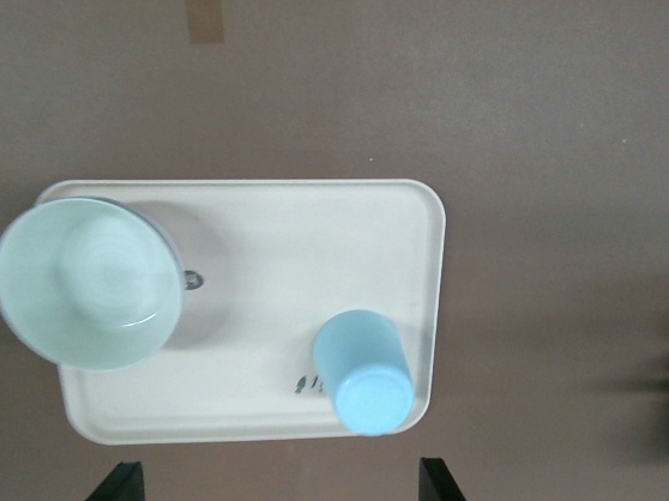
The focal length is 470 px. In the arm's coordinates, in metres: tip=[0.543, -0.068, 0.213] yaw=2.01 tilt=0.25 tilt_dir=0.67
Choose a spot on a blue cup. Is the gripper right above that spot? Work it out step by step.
Blue cup: pixel (366, 386)
Going straight down, the gripper lands at: (283, 283)
Gap right in the picture ≈ 0.052 m
Gap up in the picture ≈ -0.044 m
Picture right, in the arm's axes = (cos(yaw), sin(yaw)) = (cos(2.01), sin(2.01)) = (-0.425, 0.905)
Picture up, in the arm's axes = (-sin(yaw), cos(yaw)) = (-0.905, -0.425)
Move = gap right × picture right + gap up × picture up = 0.052 × (-0.425, 0.905) + (-0.044) × (-0.905, -0.425) = (0.018, 0.066) m
New position = tip + move = (0.543, -0.068) + (0.018, 0.066) = (0.561, -0.002) m
Distance to move = √(0.018² + 0.066²) = 0.068 m
Lined up (within 0.02 m)? 0.068 ≥ 0.02, so no
